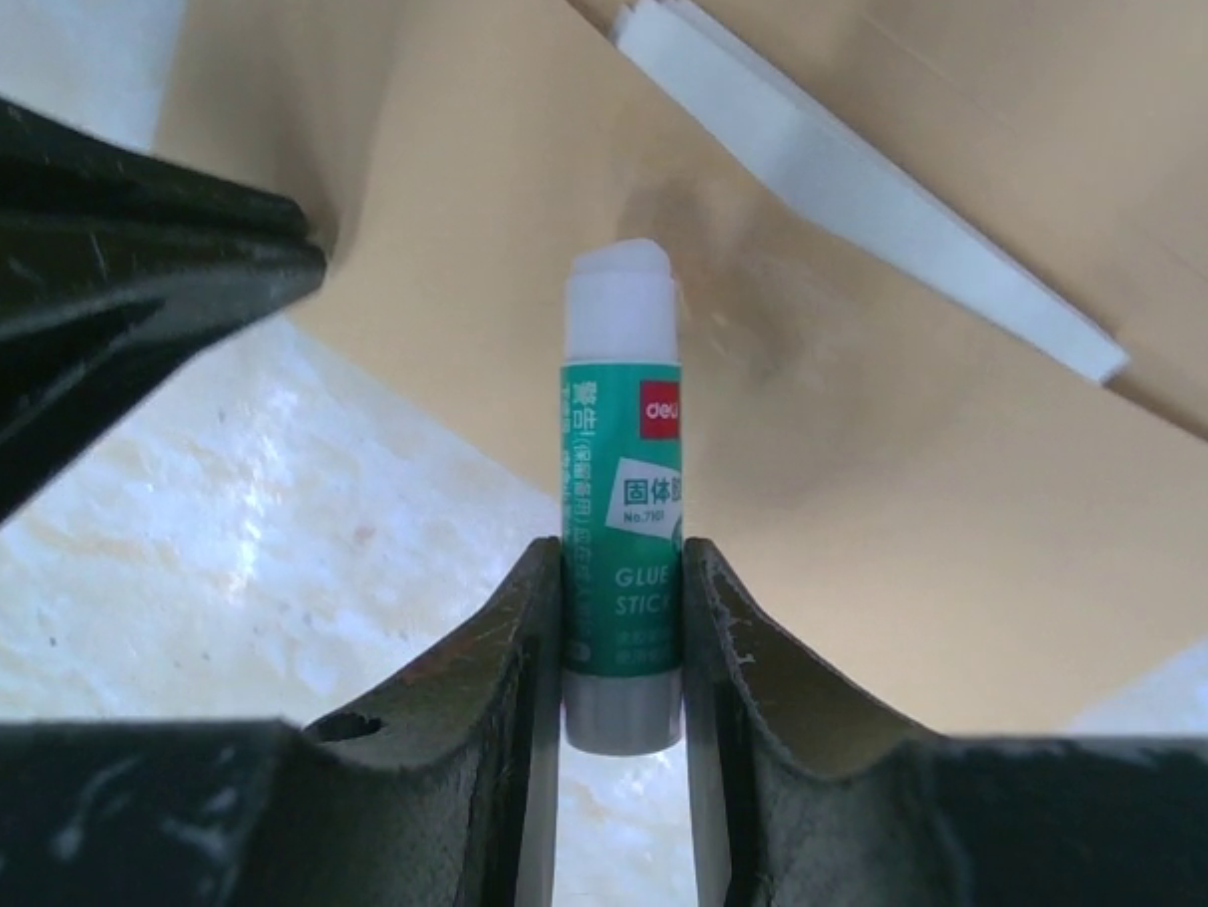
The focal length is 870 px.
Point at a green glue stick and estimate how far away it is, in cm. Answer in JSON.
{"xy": [618, 387], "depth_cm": 13.0}
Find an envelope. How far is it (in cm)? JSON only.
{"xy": [971, 513], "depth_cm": 16.5}
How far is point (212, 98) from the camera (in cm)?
16.1
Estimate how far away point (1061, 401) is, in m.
0.149
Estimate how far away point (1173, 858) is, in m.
0.031
